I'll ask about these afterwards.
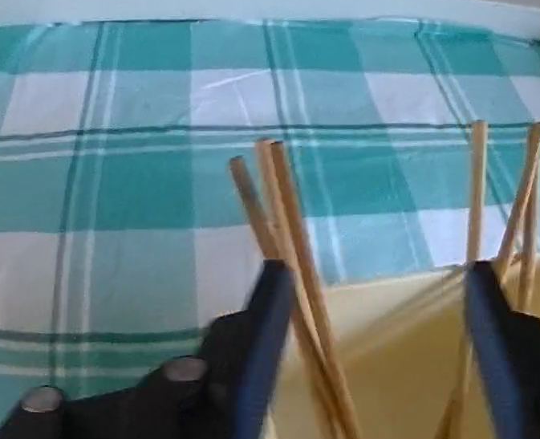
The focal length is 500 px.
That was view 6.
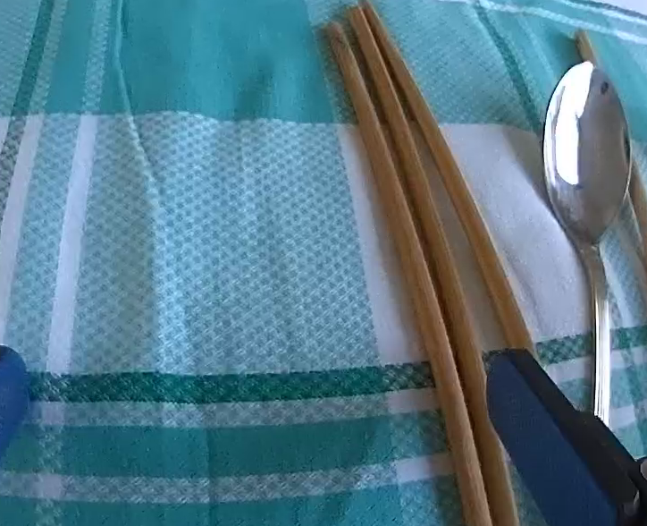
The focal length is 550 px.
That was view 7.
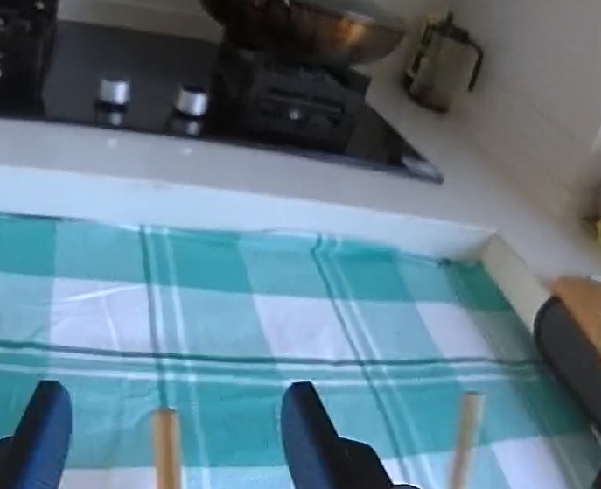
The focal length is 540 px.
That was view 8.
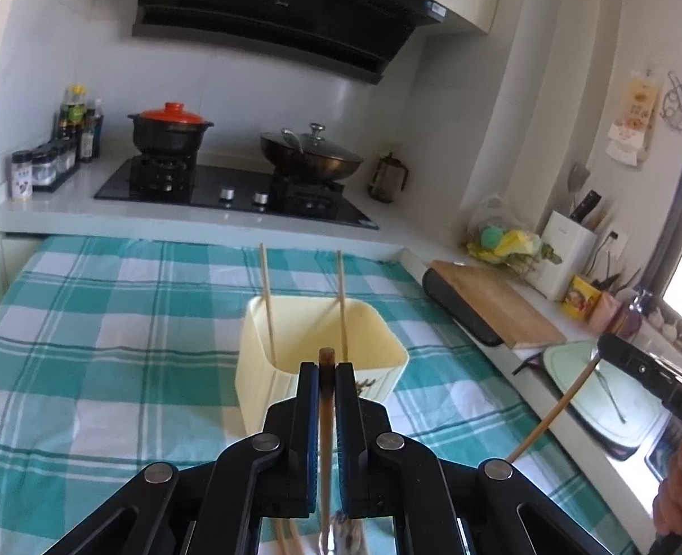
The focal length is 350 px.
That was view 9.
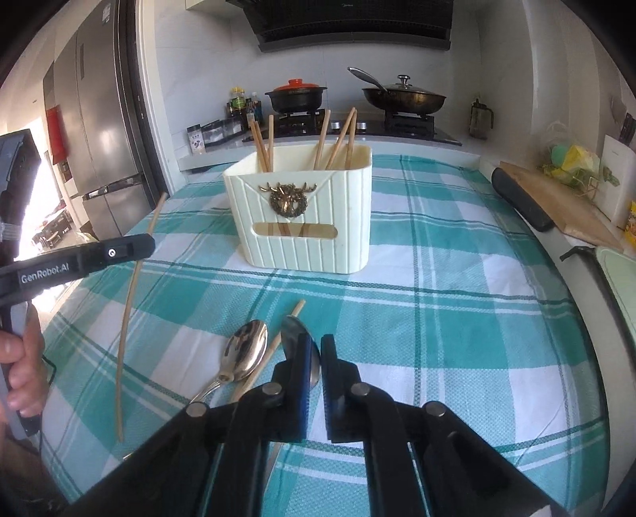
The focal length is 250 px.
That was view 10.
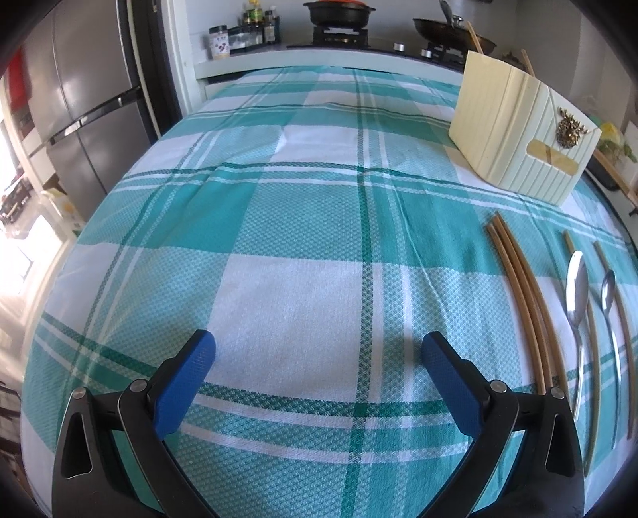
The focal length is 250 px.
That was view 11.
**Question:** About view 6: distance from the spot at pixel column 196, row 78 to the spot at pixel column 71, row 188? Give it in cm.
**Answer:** 15.6 cm

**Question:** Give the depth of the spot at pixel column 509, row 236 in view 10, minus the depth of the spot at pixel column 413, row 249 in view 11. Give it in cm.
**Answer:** 17.1 cm

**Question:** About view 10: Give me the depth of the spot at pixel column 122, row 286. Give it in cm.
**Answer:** 30.7 cm

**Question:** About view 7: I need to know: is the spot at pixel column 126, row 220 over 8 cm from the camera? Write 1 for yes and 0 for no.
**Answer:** 1

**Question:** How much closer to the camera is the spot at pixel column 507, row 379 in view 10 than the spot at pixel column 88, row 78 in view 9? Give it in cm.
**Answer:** 63.6 cm

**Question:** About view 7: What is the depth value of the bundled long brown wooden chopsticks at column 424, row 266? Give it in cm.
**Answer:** 14.2 cm

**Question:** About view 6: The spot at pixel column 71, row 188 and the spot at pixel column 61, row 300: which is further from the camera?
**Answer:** the spot at pixel column 71, row 188

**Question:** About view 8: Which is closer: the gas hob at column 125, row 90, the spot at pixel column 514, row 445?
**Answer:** the spot at pixel column 514, row 445

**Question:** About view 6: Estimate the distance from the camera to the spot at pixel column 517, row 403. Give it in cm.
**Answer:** 6.9 cm

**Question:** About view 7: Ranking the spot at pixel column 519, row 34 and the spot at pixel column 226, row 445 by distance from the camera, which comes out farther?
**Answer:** the spot at pixel column 519, row 34

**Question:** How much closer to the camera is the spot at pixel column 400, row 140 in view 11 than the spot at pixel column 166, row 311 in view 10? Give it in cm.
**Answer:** 3.4 cm

